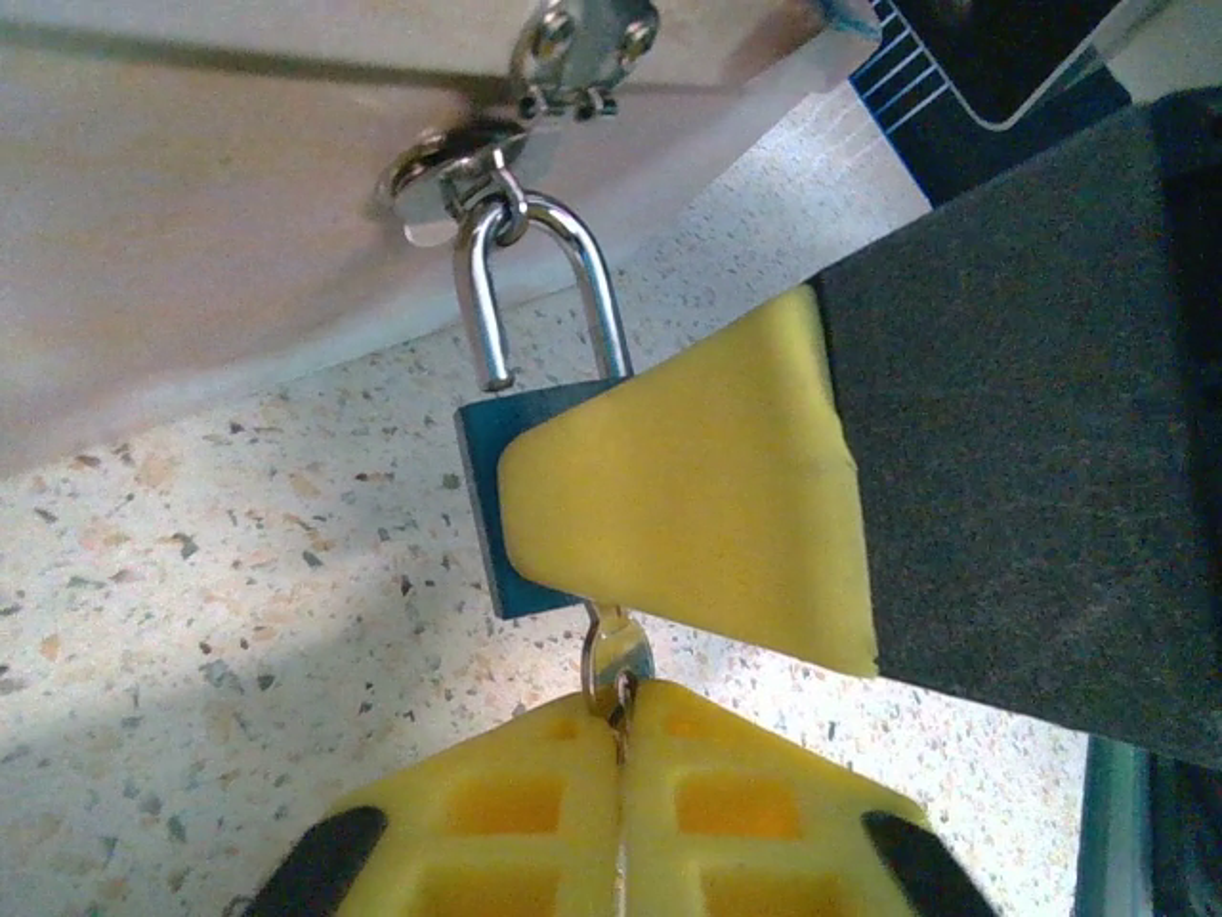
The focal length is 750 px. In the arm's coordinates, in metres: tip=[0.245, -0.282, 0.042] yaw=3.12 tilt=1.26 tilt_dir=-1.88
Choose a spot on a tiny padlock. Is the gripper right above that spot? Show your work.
Tiny padlock: at (489, 425)
Going straight down, the gripper lands at: (621, 730)
Error right in the picture ≈ -0.031 m
Error up in the picture ≈ 0.026 m
Picture right, in the arm's axes = (cos(yaw), sin(yaw)) = (cos(3.12), sin(3.12)) = (-1.000, 0.022)
Picture up, in the arm's axes = (-sin(yaw), cos(yaw)) = (-0.022, -1.000)
Move = error right · picture right + error up · picture up = -0.031 · (-1.000, 0.022) + 0.026 · (-0.022, -1.000) = (0.030, -0.027) m
Target = tip + move = (0.245, -0.282) + (0.030, -0.027) = (0.275, -0.309) m
Distance to move = √(0.030² + (-0.027)²) = 0.040 m
Lined up (within 0.02 m)? 0.040 ≥ 0.02, so no
